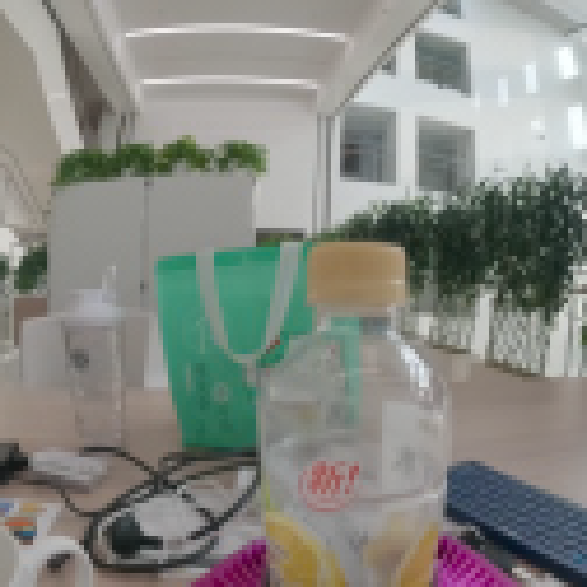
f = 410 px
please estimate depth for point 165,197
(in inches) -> The depth is 110.7 inches.
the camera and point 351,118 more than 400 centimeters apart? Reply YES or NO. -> YES
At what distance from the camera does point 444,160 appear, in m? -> Roughly 6.654 meters.
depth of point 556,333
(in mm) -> It's about 2321 millimeters away.
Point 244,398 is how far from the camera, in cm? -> Somewhere near 42.4 centimeters.
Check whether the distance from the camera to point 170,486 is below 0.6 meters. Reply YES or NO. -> YES
